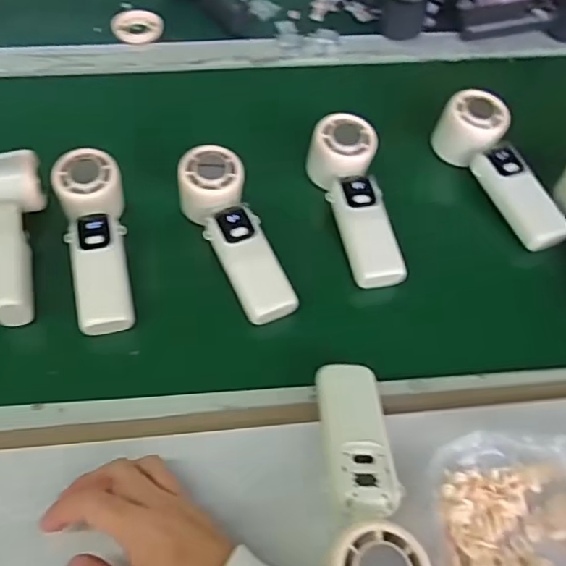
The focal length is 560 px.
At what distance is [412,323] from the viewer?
651 millimetres

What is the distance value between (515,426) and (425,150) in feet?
0.978

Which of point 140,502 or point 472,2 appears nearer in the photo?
point 140,502

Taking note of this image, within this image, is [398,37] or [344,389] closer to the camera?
[344,389]

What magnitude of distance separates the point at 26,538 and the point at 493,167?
1.637 feet

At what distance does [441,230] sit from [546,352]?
0.512ft

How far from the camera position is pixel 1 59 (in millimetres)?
614

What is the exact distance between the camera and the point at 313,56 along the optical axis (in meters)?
0.676

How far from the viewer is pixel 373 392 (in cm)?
41.7

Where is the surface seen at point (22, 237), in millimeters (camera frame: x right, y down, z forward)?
(-221, -38, 453)

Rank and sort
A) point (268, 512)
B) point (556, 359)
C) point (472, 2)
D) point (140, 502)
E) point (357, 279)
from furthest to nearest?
1. point (472, 2)
2. point (556, 359)
3. point (357, 279)
4. point (268, 512)
5. point (140, 502)

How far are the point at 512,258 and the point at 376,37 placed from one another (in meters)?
0.315

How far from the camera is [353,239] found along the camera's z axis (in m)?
0.507

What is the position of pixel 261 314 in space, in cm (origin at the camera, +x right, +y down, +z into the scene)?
(-1.9, 2.5, 45.9)

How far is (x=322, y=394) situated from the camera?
1.369 feet

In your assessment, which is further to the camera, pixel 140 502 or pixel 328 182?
pixel 328 182

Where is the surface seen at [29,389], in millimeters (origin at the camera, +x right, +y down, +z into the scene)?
(-201, 85, 427)

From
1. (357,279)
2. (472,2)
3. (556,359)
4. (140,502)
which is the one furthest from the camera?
(472,2)

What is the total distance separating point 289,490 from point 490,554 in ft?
0.429

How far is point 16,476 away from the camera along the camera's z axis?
381mm

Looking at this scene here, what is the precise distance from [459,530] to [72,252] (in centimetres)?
35.4

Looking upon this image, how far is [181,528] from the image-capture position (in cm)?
31.6

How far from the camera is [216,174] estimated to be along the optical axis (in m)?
0.489
